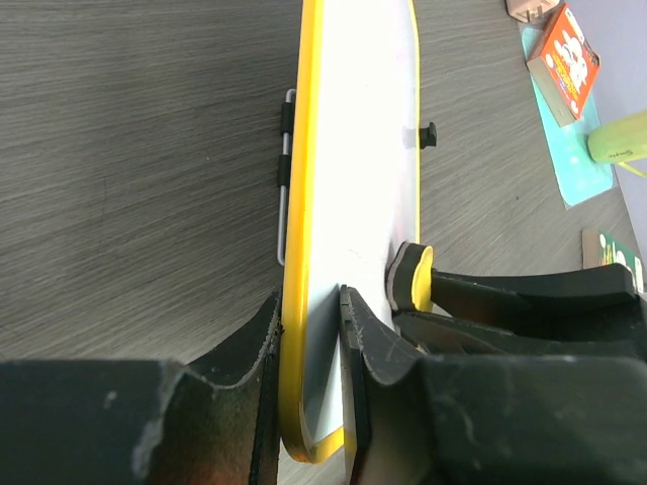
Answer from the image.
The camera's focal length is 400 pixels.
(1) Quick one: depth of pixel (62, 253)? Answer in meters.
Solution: 0.233m
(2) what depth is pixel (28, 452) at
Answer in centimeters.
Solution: 2.9cm
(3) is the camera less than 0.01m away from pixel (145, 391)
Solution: no
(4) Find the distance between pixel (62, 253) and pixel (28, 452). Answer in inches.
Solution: 9.6in
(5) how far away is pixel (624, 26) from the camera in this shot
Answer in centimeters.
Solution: 73.5cm
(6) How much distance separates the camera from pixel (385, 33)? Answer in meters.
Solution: 0.243m
